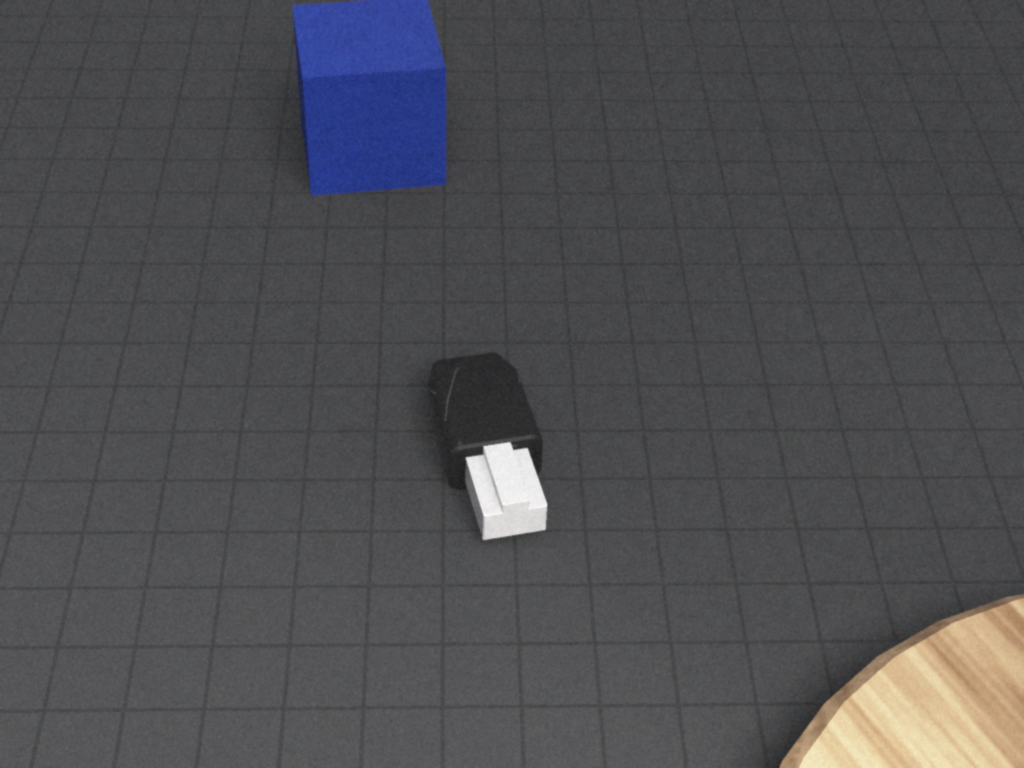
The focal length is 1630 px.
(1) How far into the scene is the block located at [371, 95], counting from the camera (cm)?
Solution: 35.6 cm
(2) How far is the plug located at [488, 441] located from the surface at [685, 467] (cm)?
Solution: 4.0 cm
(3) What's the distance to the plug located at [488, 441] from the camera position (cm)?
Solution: 29.8 cm
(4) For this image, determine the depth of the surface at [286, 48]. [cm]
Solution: 41.7 cm
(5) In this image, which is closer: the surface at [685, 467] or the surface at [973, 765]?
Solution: the surface at [973, 765]
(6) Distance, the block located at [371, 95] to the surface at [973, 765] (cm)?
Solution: 19.2 cm
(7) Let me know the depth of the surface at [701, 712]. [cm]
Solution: 26.8 cm
